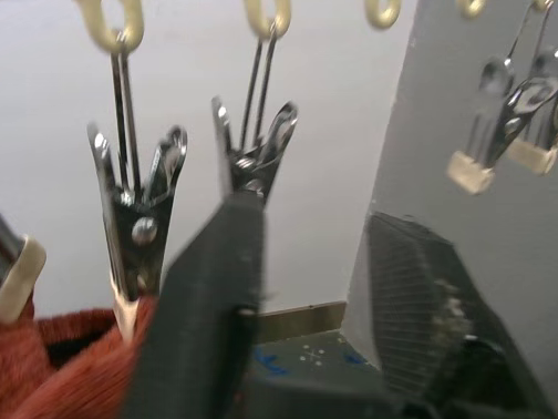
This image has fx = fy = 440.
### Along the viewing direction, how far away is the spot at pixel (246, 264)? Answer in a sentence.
In this image, the depth of the spot at pixel (246, 264) is roughly 7.7 centimetres.

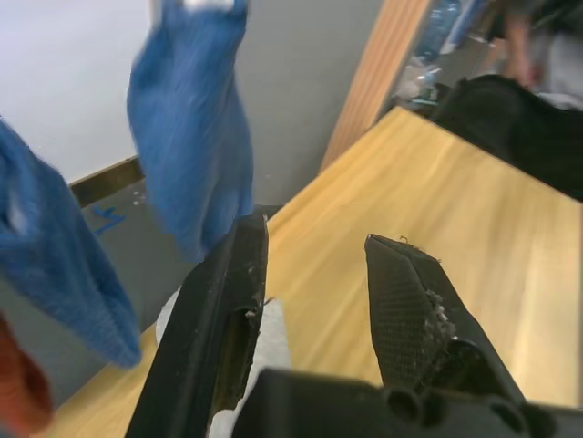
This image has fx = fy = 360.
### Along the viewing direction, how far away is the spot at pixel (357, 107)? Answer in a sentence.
In this image, the depth of the spot at pixel (357, 107) is roughly 49.3 centimetres.

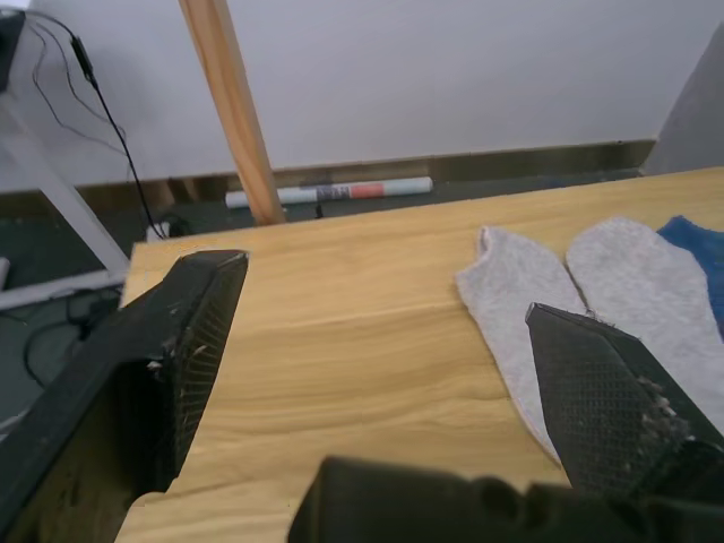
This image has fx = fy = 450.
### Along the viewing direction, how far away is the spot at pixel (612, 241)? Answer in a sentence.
In this image, the depth of the spot at pixel (612, 241) is roughly 31.5 centimetres.

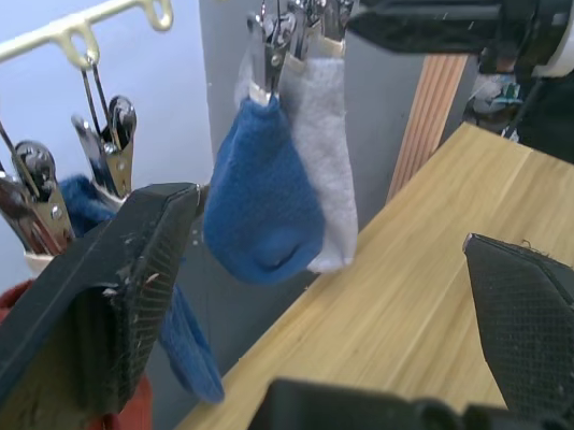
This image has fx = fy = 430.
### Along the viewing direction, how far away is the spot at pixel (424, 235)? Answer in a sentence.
In this image, the depth of the spot at pixel (424, 235) is roughly 44.8 centimetres.

